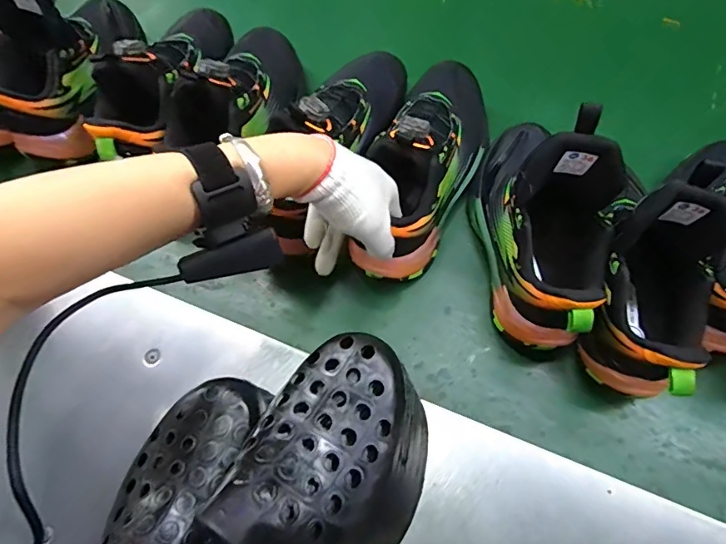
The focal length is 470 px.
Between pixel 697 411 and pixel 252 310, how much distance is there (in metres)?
0.441

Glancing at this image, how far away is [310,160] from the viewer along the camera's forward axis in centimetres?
32.6

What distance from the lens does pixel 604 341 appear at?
405 mm

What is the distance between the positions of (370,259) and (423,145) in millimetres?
120

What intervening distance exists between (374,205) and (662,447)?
34.4cm

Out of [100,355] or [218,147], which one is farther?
[100,355]

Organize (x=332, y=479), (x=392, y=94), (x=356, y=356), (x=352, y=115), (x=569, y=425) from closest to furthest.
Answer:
(x=332, y=479) < (x=356, y=356) < (x=569, y=425) < (x=352, y=115) < (x=392, y=94)

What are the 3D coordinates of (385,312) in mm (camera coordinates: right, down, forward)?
(23, 41, 485)

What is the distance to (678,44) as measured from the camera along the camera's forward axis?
616 millimetres

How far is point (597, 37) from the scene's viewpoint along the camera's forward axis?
0.685 meters

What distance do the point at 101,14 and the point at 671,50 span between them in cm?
73.5

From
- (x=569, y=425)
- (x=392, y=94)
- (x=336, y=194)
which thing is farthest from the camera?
(x=392, y=94)

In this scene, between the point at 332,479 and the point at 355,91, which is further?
the point at 355,91

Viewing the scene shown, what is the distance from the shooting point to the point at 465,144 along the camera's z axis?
0.481 m

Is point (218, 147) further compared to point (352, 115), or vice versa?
point (352, 115)

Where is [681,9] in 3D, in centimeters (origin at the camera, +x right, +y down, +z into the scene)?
(43.9, -36.2, 62.5)

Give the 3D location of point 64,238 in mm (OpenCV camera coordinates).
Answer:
(-160, -18, 265)

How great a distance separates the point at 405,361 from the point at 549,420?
144 millimetres

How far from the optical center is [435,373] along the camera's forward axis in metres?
0.452

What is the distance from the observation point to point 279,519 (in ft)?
0.796

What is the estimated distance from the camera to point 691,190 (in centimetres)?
33.1

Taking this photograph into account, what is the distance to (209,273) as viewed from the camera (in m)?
0.340

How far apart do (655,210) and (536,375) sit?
189mm
